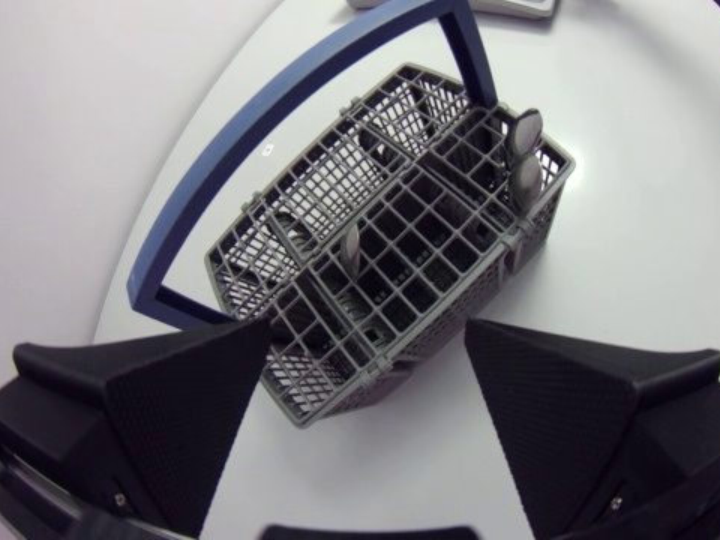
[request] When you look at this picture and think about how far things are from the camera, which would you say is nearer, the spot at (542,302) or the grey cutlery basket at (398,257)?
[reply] The grey cutlery basket at (398,257) is nearer the lens.
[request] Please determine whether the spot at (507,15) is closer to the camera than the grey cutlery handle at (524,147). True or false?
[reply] False.
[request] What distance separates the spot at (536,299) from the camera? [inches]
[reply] Estimated at 9.9 inches.
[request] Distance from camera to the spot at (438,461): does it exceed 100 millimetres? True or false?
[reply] True.
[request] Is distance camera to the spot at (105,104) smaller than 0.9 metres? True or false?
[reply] True.
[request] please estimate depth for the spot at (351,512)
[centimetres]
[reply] The depth is 25.6 centimetres.
